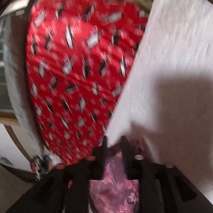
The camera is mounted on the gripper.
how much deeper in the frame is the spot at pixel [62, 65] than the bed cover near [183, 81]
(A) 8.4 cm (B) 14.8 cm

(B)

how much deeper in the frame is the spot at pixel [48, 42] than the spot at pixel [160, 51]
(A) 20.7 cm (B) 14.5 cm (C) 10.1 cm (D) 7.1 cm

(D)

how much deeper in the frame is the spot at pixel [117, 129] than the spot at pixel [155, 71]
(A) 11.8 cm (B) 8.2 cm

(A)

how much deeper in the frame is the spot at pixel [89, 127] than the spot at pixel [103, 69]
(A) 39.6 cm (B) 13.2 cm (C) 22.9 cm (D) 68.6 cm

(B)

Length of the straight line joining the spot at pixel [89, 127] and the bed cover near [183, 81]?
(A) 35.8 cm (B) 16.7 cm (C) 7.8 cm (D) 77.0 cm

(A)

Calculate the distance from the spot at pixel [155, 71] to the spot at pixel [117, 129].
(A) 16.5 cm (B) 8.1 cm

(A)

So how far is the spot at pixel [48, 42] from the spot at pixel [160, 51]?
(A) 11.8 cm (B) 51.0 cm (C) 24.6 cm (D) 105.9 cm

(C)

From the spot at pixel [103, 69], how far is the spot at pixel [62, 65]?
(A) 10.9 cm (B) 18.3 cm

(A)

